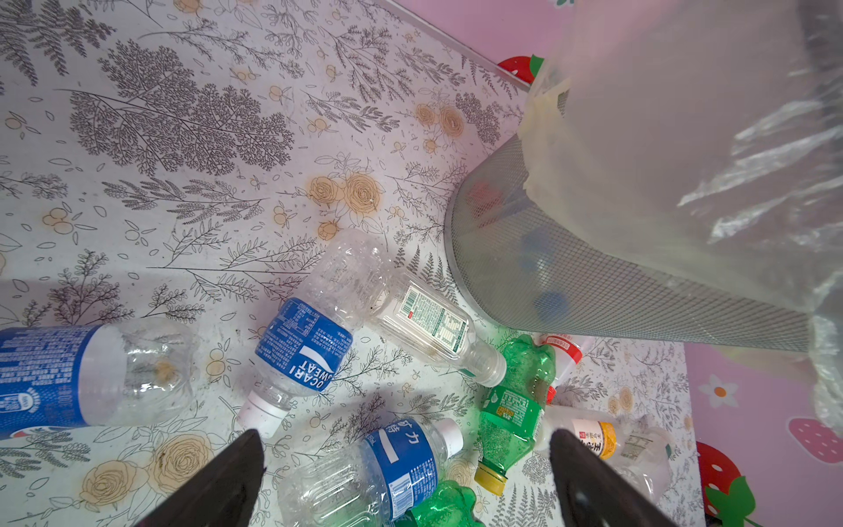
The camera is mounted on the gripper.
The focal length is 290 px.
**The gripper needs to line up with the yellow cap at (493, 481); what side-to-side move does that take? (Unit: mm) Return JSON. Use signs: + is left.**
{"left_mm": -88}

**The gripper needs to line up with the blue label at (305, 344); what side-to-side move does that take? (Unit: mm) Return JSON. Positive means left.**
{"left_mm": 73}

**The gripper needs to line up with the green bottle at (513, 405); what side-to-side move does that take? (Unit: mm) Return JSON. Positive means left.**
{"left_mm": -114}

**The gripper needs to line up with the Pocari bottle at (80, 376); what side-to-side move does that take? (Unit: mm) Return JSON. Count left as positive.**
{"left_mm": 179}

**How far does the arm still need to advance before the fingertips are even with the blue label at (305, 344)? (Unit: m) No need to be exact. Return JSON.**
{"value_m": 0.11}

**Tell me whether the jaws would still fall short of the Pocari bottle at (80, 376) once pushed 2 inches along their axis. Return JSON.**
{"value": true}

